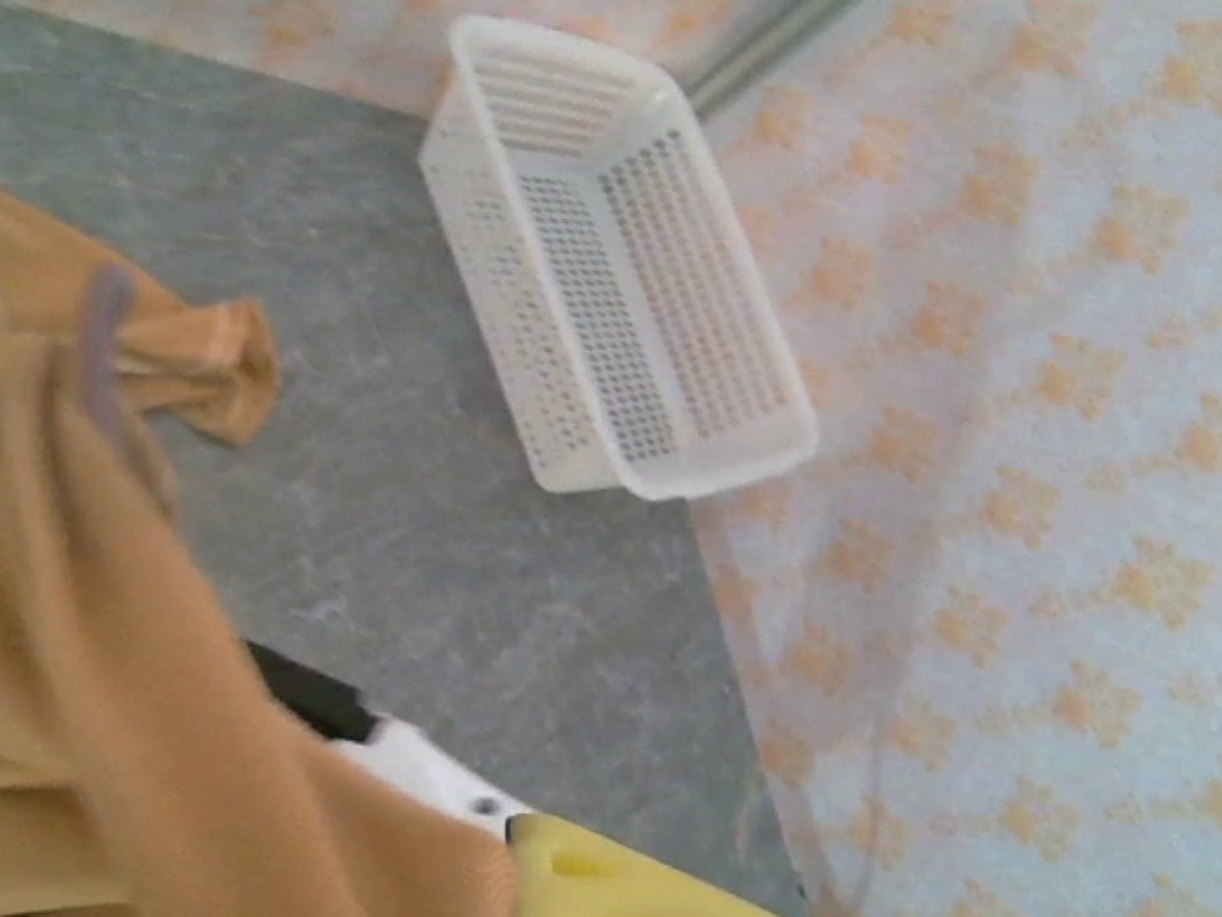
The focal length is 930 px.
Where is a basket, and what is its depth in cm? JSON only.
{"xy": [623, 306], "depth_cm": 78.9}
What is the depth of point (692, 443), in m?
0.776
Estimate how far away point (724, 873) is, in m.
0.661
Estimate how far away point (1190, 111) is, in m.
0.543
